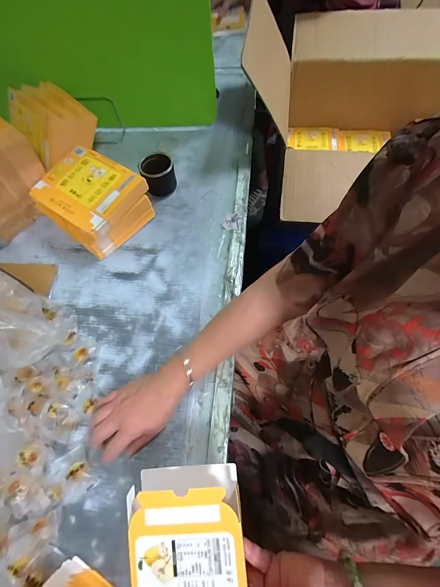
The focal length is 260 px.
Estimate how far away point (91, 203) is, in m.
0.441
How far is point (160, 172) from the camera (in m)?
0.481
